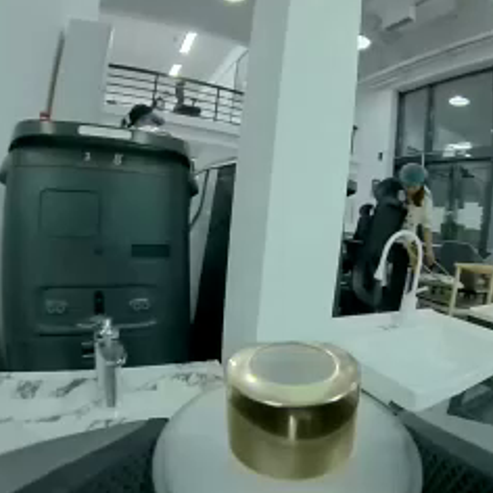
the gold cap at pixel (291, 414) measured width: 2.9 centimeters
